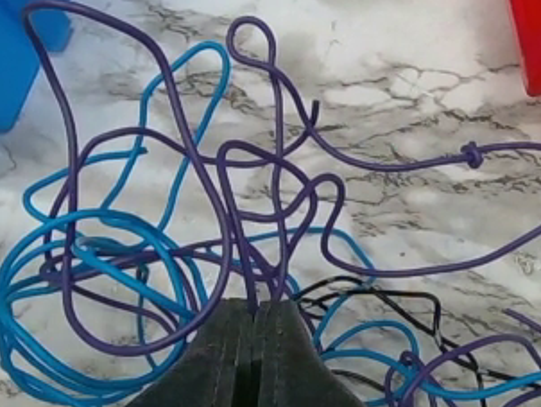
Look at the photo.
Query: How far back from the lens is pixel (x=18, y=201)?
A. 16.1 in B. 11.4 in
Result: B. 11.4 in
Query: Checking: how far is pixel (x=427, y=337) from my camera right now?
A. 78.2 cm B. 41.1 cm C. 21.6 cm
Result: C. 21.6 cm
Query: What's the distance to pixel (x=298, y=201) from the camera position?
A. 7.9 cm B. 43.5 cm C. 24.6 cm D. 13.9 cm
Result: C. 24.6 cm
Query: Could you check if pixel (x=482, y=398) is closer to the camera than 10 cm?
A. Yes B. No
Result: B. No
